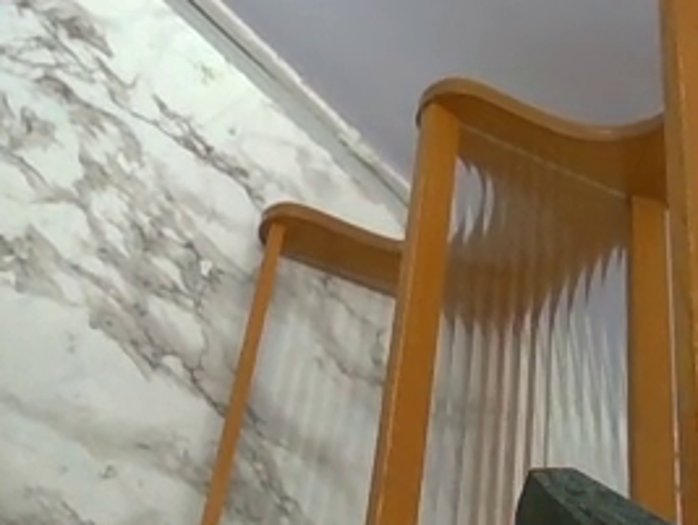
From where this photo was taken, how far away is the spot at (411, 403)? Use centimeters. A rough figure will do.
44 cm

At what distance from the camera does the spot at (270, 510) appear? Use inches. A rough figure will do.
22 in

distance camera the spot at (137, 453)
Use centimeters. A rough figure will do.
54 cm

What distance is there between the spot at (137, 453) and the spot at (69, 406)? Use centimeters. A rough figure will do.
4 cm

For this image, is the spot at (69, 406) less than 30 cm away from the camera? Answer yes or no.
no

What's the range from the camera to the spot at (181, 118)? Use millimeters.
689 mm

